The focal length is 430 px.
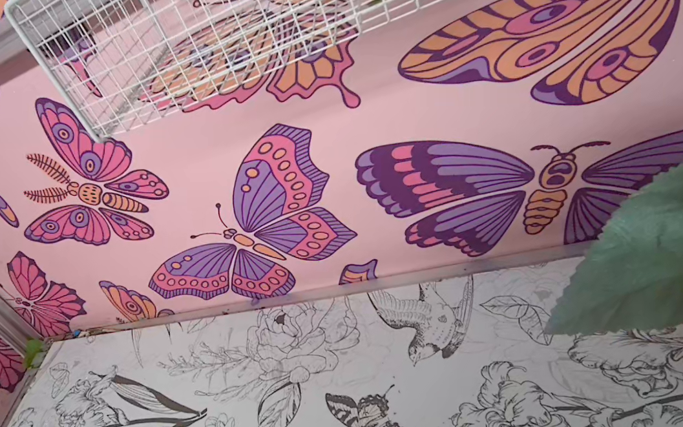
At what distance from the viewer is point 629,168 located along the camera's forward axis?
19.19 inches

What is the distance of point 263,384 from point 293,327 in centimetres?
7.6

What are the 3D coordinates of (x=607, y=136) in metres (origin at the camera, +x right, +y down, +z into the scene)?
(0.232, -0.065, 0.467)

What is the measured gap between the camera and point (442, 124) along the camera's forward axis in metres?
0.46

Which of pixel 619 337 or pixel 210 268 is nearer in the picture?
pixel 619 337

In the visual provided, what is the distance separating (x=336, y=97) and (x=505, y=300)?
254mm

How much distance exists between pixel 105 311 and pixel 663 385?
0.66 m

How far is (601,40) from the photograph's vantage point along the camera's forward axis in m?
0.41

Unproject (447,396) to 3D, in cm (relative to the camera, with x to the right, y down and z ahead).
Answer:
(9.0, 15.6, 42.7)

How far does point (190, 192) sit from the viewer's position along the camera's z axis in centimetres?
49.8

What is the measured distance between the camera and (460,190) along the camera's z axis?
501 millimetres

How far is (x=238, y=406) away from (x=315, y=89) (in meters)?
0.33

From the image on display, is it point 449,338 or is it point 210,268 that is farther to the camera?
point 210,268

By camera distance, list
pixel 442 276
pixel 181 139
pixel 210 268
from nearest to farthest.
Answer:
pixel 181 139 → pixel 442 276 → pixel 210 268

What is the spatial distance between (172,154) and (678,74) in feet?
1.51

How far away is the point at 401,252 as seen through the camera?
55.2 centimetres

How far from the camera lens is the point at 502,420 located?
404mm

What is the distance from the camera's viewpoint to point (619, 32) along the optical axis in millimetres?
411

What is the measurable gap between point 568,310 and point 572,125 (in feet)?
0.84

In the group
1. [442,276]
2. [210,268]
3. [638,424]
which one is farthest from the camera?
[210,268]

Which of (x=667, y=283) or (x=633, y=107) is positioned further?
(x=633, y=107)

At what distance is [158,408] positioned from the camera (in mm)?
493

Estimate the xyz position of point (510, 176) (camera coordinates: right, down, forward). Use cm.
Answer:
(16.0, -3.5, 49.1)
